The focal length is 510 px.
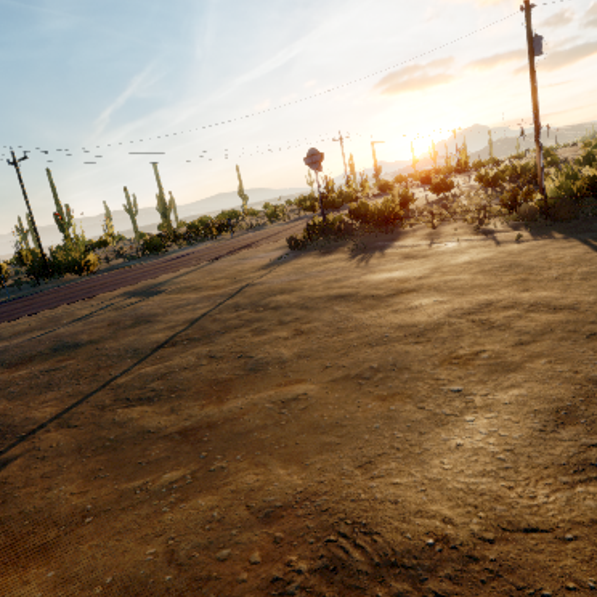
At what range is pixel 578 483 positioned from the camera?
458cm

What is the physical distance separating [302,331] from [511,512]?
7.28 meters

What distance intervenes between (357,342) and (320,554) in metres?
5.82

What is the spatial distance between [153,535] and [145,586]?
2.39ft

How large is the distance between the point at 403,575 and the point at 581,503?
1.72m

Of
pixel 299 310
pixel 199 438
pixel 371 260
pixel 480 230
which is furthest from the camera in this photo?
pixel 480 230

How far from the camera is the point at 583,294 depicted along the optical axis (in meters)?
10.1

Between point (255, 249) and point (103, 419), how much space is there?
21534mm

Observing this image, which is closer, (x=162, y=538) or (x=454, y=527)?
(x=454, y=527)

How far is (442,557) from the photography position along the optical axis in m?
3.99

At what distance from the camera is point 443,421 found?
6.27 m

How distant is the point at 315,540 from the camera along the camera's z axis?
4.50 metres

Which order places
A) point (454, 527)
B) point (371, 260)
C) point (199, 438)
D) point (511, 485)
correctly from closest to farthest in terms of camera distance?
point (454, 527) < point (511, 485) < point (199, 438) < point (371, 260)

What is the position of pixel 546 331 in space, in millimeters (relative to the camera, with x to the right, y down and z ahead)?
(4173, 564, 8490)

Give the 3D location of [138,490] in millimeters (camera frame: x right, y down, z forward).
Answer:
(-1895, 2294, 6084)

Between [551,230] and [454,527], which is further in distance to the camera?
[551,230]

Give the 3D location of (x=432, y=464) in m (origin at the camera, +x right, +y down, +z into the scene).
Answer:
(1.43, 1.77, 5.34)

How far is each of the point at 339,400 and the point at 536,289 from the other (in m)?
6.04

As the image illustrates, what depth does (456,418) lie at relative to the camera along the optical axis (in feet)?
20.6

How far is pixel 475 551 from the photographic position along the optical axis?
13.1 ft

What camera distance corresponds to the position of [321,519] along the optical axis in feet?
15.7

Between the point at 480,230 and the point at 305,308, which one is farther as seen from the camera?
the point at 480,230

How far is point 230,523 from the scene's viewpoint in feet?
16.5
